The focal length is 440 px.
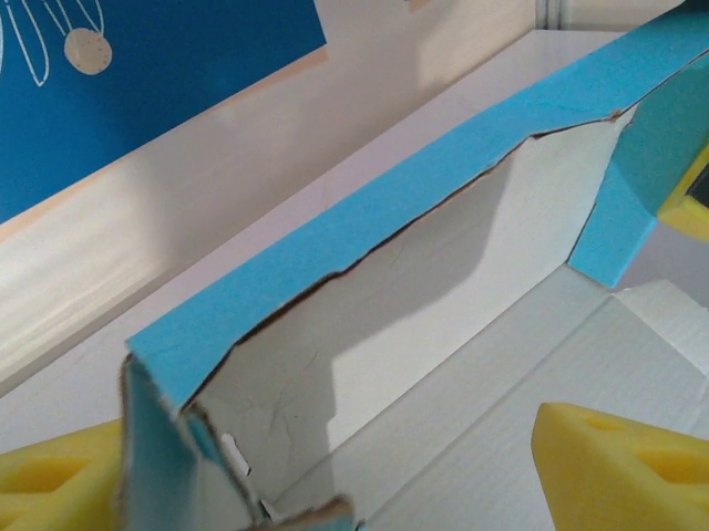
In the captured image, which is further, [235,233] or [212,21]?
[235,233]

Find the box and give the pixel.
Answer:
(443, 288)

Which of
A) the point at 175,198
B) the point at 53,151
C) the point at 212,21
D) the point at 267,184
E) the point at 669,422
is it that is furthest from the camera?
the point at 267,184

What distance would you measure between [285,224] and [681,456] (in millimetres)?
440

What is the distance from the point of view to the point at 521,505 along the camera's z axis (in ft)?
0.750

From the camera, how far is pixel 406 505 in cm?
24.4

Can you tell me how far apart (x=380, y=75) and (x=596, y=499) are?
55.9 centimetres

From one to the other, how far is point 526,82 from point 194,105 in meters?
0.411

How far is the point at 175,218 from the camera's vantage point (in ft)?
1.551

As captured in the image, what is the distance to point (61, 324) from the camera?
446mm

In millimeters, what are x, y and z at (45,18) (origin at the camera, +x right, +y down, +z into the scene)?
(-248, -198, 346)

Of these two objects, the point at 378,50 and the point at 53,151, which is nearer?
the point at 53,151

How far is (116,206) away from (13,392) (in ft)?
0.663

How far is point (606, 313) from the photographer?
0.293 m

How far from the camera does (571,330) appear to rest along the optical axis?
29.2cm

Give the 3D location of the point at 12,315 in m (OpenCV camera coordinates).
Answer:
(-0.331, 0.049, 0.417)

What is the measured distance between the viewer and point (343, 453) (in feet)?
0.881

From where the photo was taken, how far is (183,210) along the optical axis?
18.68 inches
